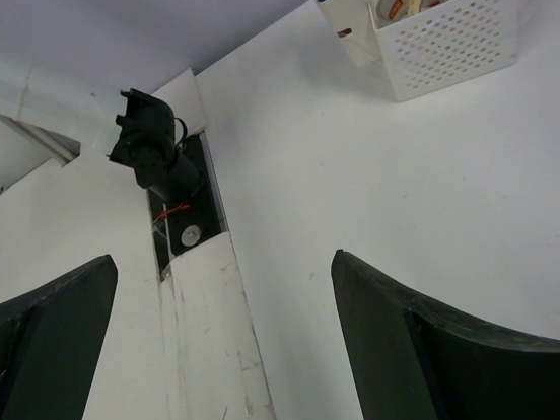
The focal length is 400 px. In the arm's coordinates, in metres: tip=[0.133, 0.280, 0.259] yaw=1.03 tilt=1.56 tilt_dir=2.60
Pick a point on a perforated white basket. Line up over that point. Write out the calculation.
Perforated white basket: at (460, 40)
Spot straight below the gripper: (378, 402)
Error right in the picture: about 0.163 m
Error up in the picture: about 0.289 m
Picture right, in the arm's axes = (cos(yaw), sin(yaw)) = (cos(1.03), sin(1.03)) = (0.515, 0.857)
Picture up, in the arm's axes = (-sin(yaw), cos(yaw)) = (-0.857, 0.515)
Move = error right * picture right + error up * picture up = 0.163 * (0.515, 0.857) + 0.289 * (-0.857, 0.515) = (-0.164, 0.289) m
Target = tip + move = (0.133, 0.280) + (-0.164, 0.289) = (-0.031, 0.569) m
Length of the move = sqrt((-0.164)^2 + 0.289^2) = 0.332 m
Already lined up (within 0.02 m)? 0.332 >= 0.02, so no
